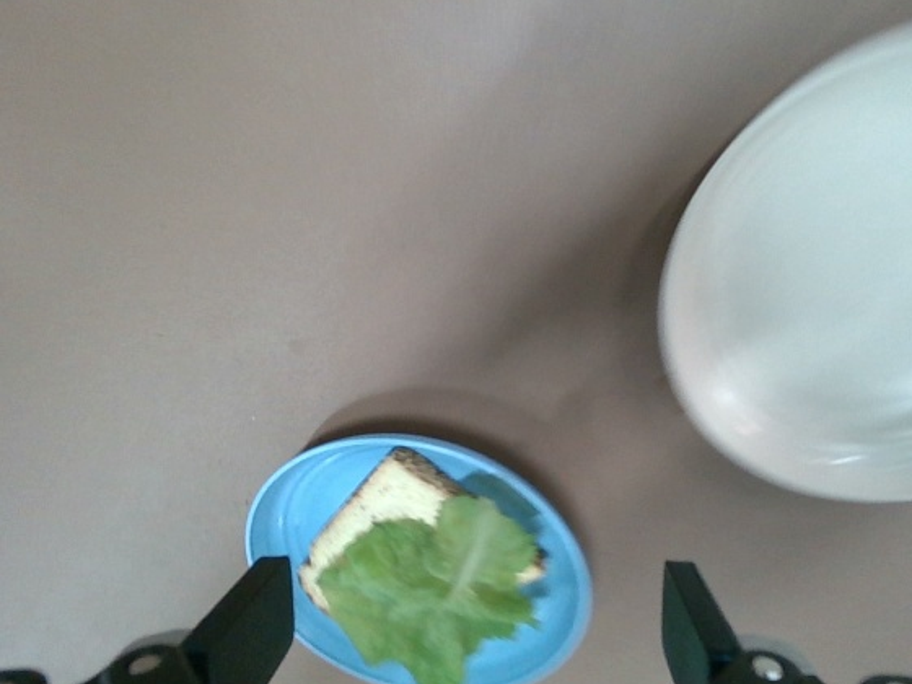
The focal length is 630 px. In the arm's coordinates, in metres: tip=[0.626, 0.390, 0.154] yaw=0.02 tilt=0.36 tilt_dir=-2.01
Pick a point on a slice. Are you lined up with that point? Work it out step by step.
Slice: at (407, 487)
Going straight down, the gripper lands at: (552, 331)
Error right in the image ~ -0.076 m
Error up in the image ~ -0.090 m
Image right, in the arm's axes = (cos(yaw), sin(yaw)) = (cos(0.02), sin(0.02)) = (1.000, 0.020)
Image up, in the arm's axes = (-sin(yaw), cos(yaw)) = (-0.020, 1.000)
Move = error right * image right + error up * image up = -0.076 * (1.000, 0.020) + (-0.090) * (-0.020, 1.000) = (-0.074, -0.092) m
New position = tip + move = (0.626, 0.390) + (-0.074, -0.092) = (0.552, 0.298) m
Distance to move = sqrt((-0.074)**2 + (-0.092)**2) = 0.118 m
Lined up (within 0.02 m)? 0.118 >= 0.02, so no
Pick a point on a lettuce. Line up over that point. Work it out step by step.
Lettuce: at (417, 593)
Going straight down, the gripper lands at: (552, 331)
Error right in the image ~ -0.071 m
Error up in the image ~ -0.152 m
Image right, in the arm's axes = (cos(yaw), sin(yaw)) = (cos(0.02), sin(0.02)) = (1.000, 0.020)
Image up, in the arm's axes = (-sin(yaw), cos(yaw)) = (-0.020, 1.000)
Move = error right * image right + error up * image up = -0.071 * (1.000, 0.020) + (-0.152) * (-0.020, 1.000) = (-0.068, -0.153) m
New position = tip + move = (0.626, 0.390) + (-0.068, -0.153) = (0.558, 0.237) m
Distance to move = sqrt((-0.068)**2 + (-0.153)**2) = 0.167 m
Lined up before the move (within 0.02 m)? 0.167 >= 0.02, so no
